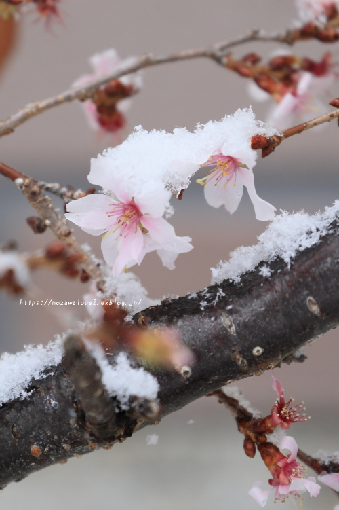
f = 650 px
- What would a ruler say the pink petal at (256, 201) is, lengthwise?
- 0.014 m end to end.
